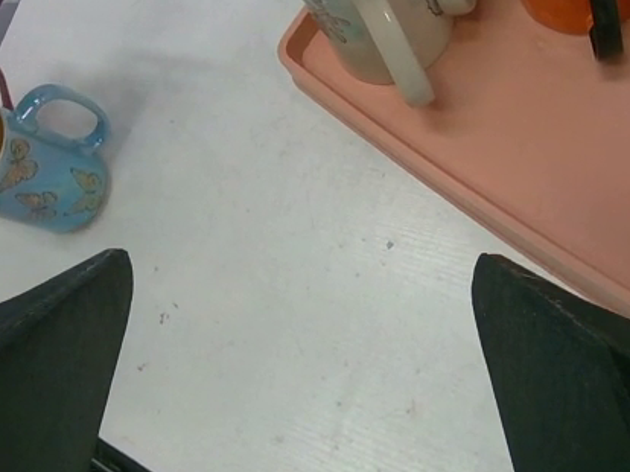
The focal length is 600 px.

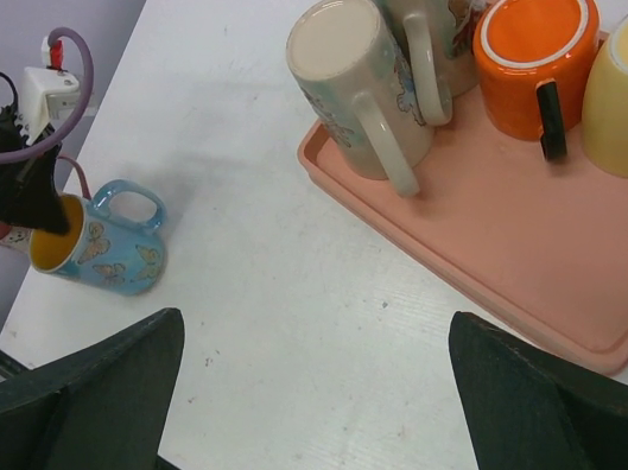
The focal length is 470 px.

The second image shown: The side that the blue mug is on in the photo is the left.
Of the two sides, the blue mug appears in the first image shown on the left.
